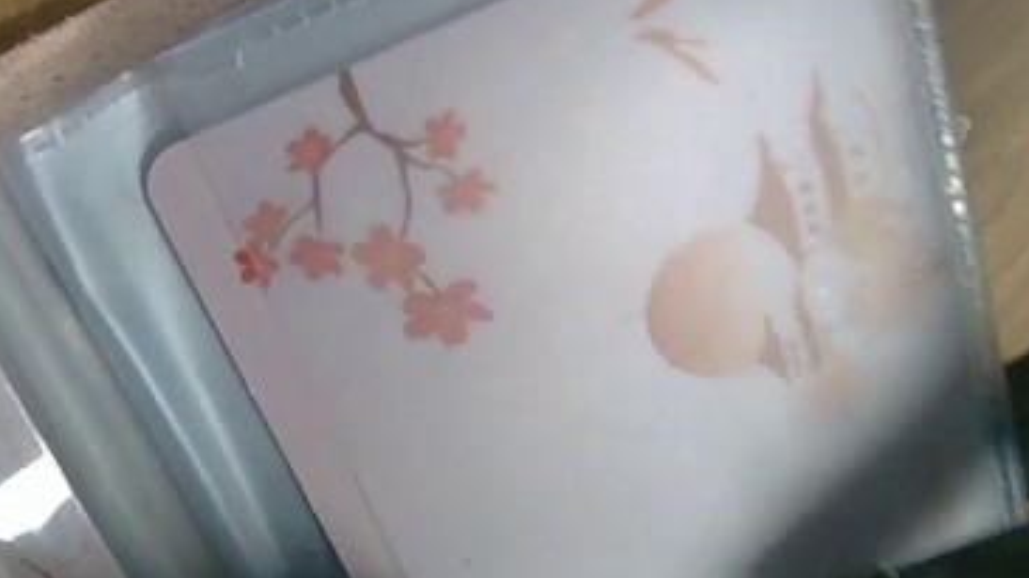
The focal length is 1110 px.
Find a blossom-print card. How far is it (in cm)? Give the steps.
Position in the image: (579, 280)
Edges: (337, 549), (964, 273)
Apparent span = √((964 − 337)² + (549 − 273)²) = 685 px
True span ≈ 5.8 cm
Distance from the camera = focal length × true span / apparent span = 1110 × 5.8 / 685 = 9.4 cm
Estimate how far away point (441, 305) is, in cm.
8.5
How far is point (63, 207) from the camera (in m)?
0.074
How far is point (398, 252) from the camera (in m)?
0.083
